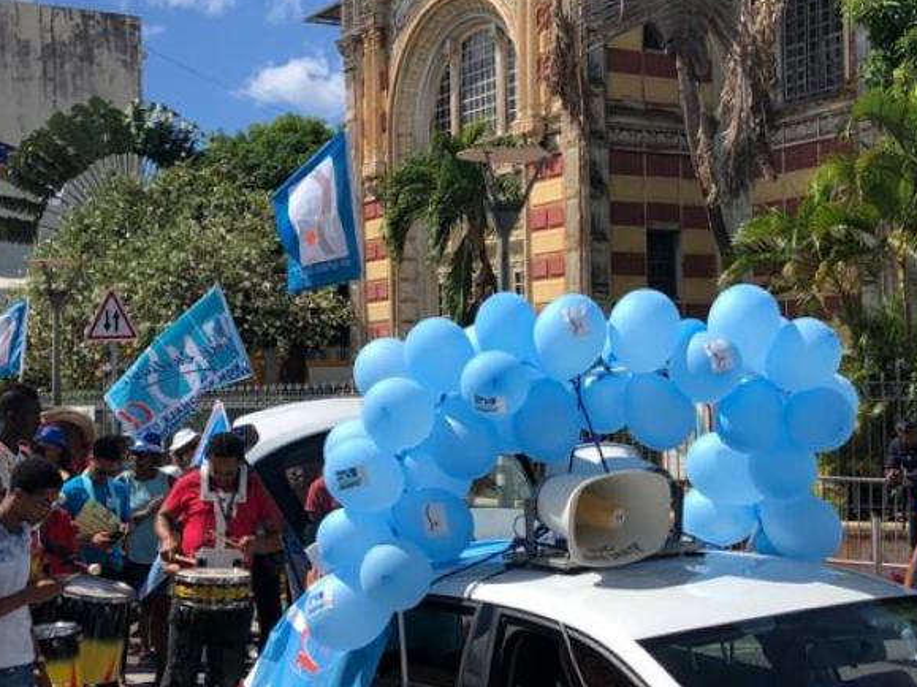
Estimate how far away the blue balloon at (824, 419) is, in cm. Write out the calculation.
Edge pixels: (784, 418), (856, 418)
Actual size ≈ 24.4 cm
Apparent size = 856 − 784 = 72 px
Focal length ≈ 1490 px
Distance = focal length × actual size / apparent size = 1490 × 24.4 / 72 = 504.9 cm
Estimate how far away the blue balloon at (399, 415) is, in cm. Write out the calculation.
Edge pixels: (398, 376), (398, 454)
Actual size ≈ 24.5 cm
Apparent size = 454 − 376 = 78 px
Distance = focal length × actual size / apparent size = 1490 × 24.5 / 78 = 468.0 cm
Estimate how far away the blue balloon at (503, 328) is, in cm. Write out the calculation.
Edge pixels: (516, 293), (516, 358)
Actual size ≈ 21.5 cm
Apparent size = 358 − 293 = 65 px
Distance = focal length × actual size / apparent size = 1490 × 21.5 / 65 = 492.8 cm
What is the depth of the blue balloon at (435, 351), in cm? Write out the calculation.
Edge pixels: (439, 317), (439, 395)
Actual size ≈ 25.8 cm
Apparent size = 395 − 317 = 78 px
Distance = focal length × actual size / apparent size = 1490 × 25.8 / 78 = 492.8 cm
